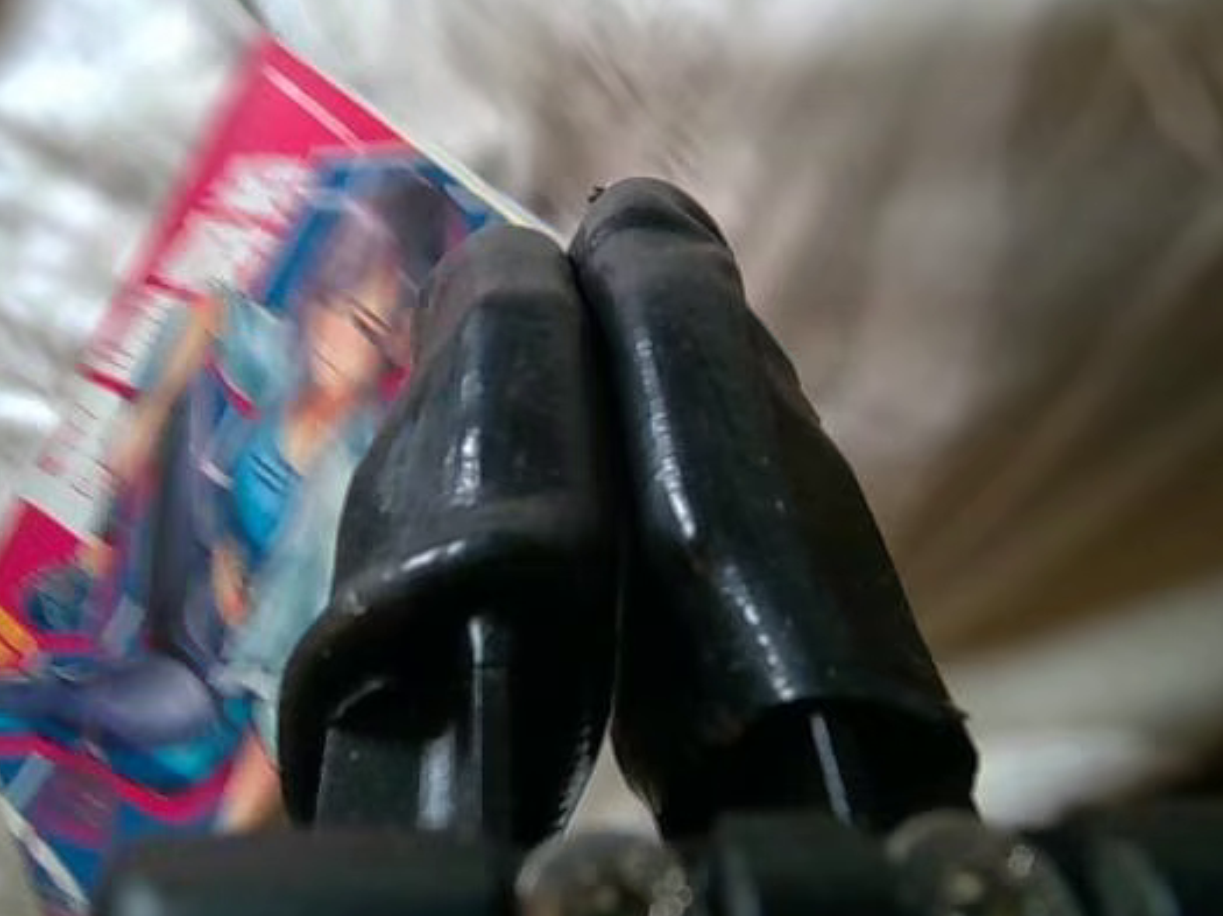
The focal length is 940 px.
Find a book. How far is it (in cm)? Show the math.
Pixel: (161, 541)
Opposite edges: (30, 872), (402, 134)
Apparent size = √((402 - 30)² + (872 - 134)²) = 826 px
True size ≈ 19.7 cm
Distance = focal length × true size / apparent size = 940 × 19.7 / 826 = 22.4 cm
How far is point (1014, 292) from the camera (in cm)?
15.4
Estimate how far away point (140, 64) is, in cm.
35.3
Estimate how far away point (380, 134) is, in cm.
23.4
